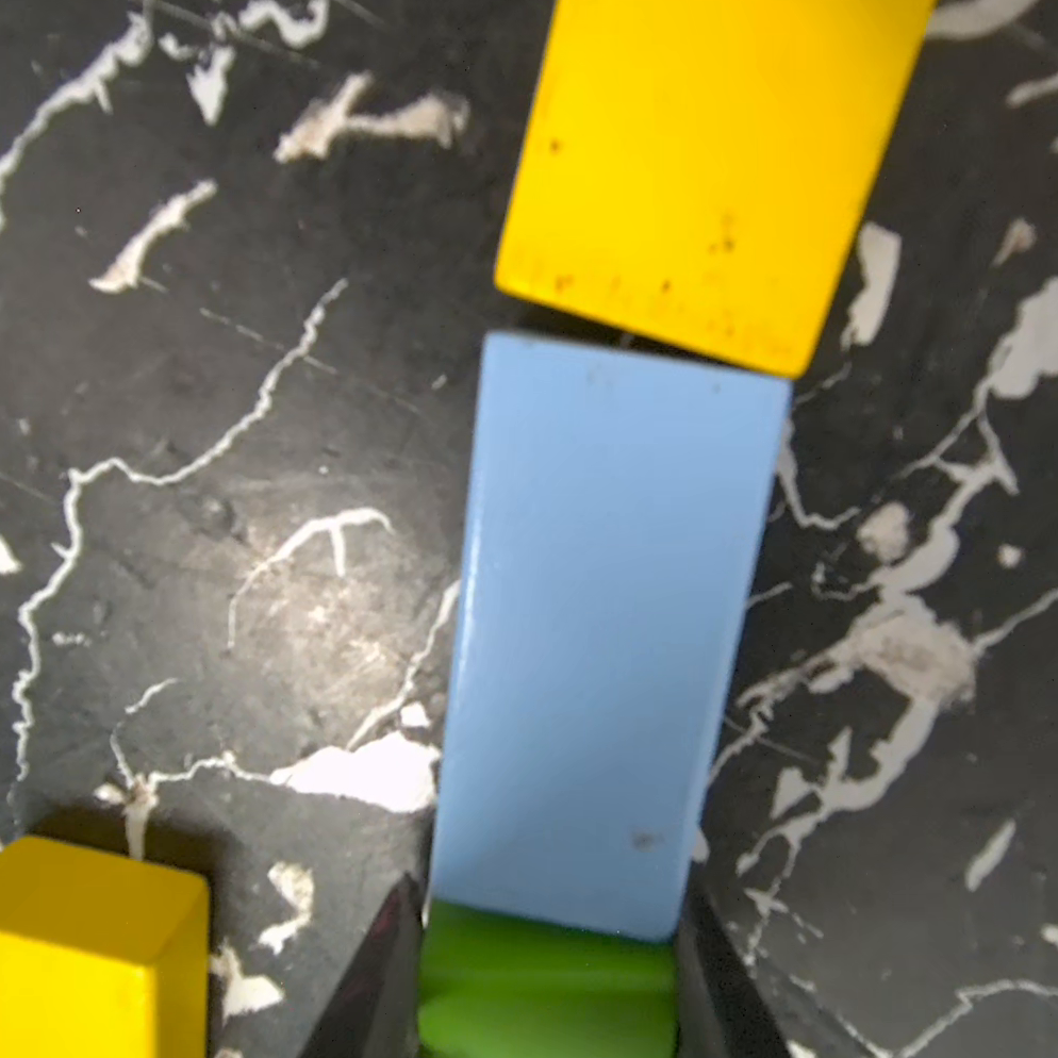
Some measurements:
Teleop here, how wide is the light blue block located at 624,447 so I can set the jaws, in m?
~0.027 m

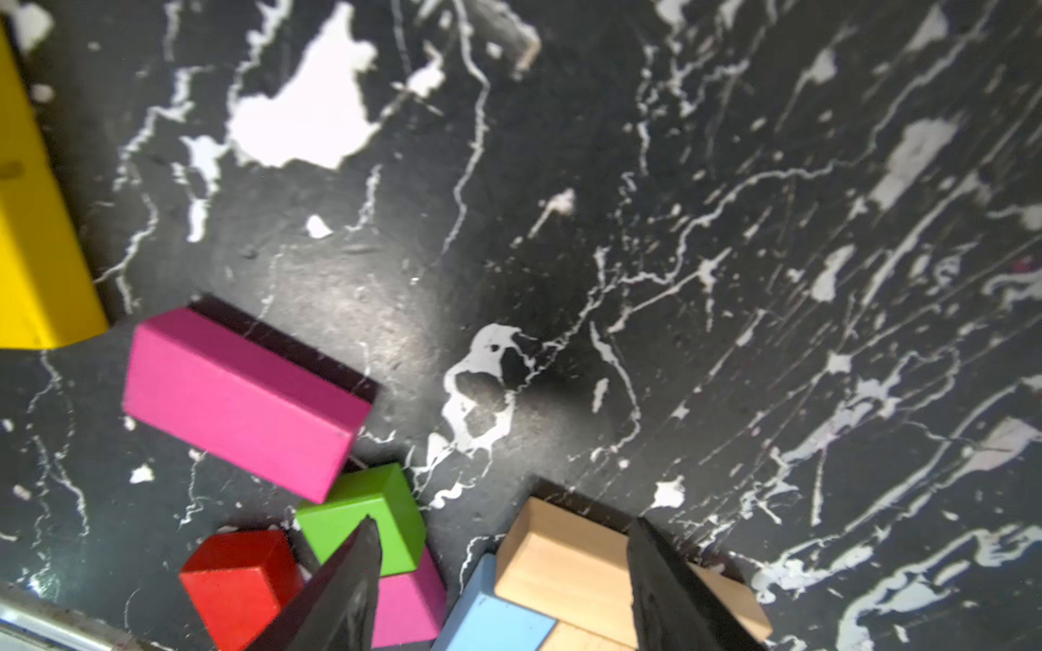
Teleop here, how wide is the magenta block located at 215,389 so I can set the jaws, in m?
~0.032 m

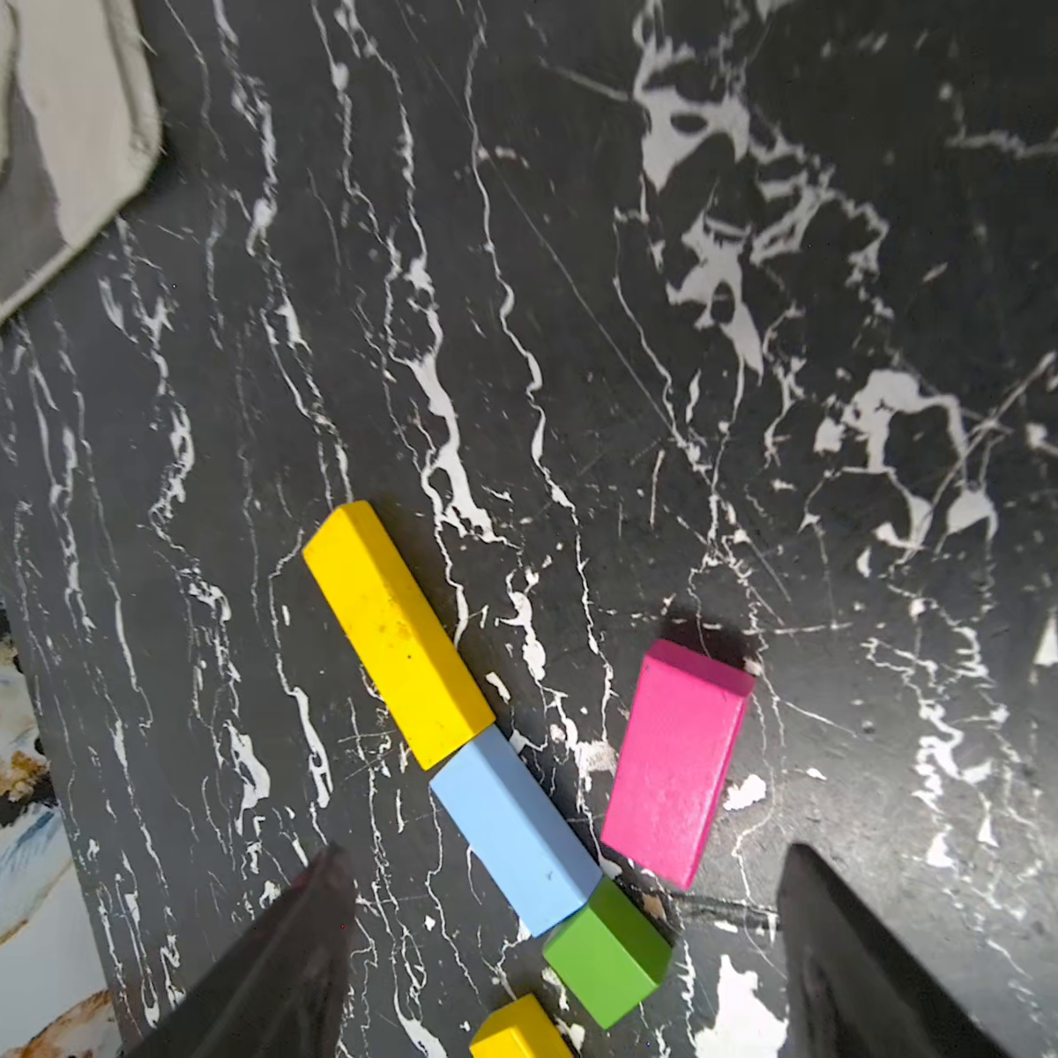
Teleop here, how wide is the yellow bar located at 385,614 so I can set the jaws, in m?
~0.031 m

